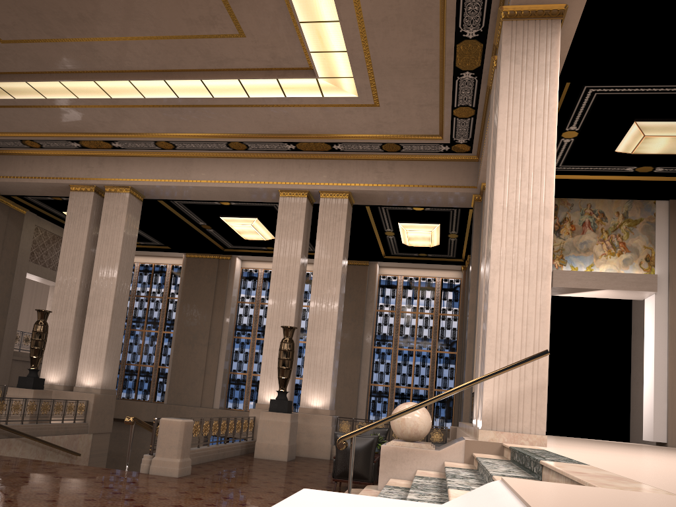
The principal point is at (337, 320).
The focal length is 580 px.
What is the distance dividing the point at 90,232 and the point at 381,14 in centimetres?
981

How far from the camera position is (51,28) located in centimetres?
1044

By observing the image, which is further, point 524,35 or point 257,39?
point 257,39

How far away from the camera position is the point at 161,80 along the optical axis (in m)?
11.7

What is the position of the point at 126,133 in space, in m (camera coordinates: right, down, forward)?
(-5.17, -4.57, 14.21)

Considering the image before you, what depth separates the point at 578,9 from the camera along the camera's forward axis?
7.25 meters

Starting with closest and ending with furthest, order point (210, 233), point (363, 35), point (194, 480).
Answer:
point (194, 480)
point (363, 35)
point (210, 233)

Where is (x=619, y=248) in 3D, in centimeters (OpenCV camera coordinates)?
(627, -160, 1294)

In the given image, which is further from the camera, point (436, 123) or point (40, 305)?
point (40, 305)

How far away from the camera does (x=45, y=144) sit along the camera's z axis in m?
15.1

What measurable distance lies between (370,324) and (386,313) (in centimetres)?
92

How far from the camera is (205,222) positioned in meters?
18.3

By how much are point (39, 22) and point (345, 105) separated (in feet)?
18.9

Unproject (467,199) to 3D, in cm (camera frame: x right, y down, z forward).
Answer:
(311, -289, 1395)

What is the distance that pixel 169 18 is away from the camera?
987 cm

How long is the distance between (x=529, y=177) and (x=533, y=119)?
0.75m

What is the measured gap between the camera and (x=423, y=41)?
9690 mm

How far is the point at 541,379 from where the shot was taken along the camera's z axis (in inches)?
259

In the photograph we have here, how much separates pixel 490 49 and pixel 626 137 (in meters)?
3.07

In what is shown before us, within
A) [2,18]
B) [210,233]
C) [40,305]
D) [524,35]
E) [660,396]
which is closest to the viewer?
[524,35]

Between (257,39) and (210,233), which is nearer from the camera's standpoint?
(257,39)

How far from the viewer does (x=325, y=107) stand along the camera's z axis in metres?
12.1

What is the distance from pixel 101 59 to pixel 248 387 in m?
12.7
